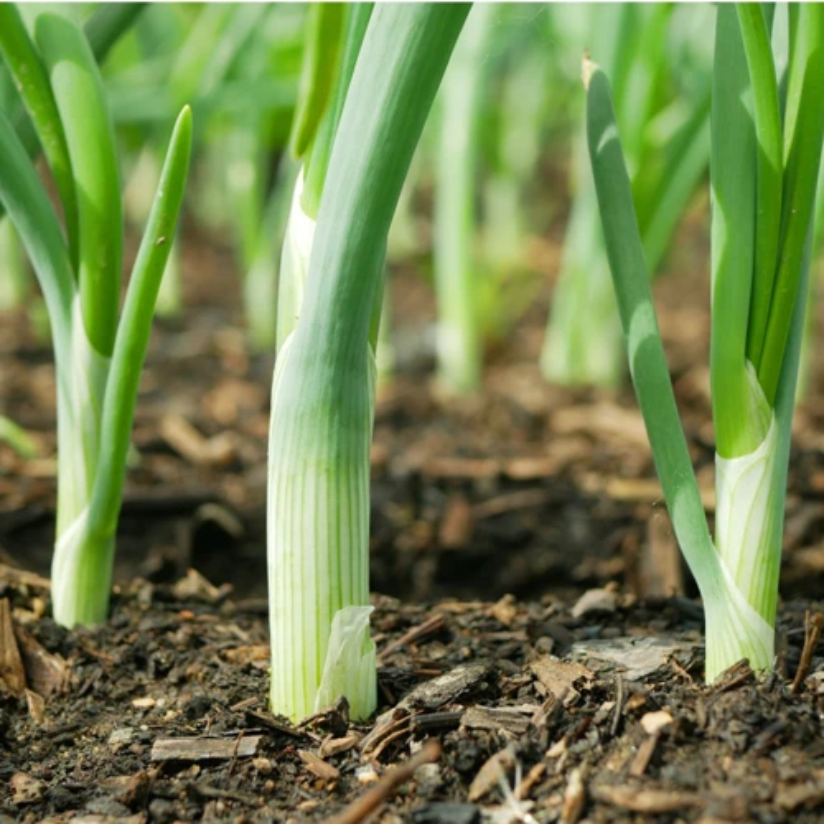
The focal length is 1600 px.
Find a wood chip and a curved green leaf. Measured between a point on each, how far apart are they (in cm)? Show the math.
Wood chip: at (205, 749), depth: about 28.5 cm
Curved green leaf: at (88, 172), depth: about 32.8 cm
Gap across the image: about 11.3 cm
Depth gap = 32.8 - 28.5 = 4.3 cm
Straight-line distance = sqrt(gap across the image^2 + depth gap^2) = sqrt(11.3^2 + 4.3^2) = 12.1 cm
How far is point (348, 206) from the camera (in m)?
0.26
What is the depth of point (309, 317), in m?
0.27
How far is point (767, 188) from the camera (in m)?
0.28
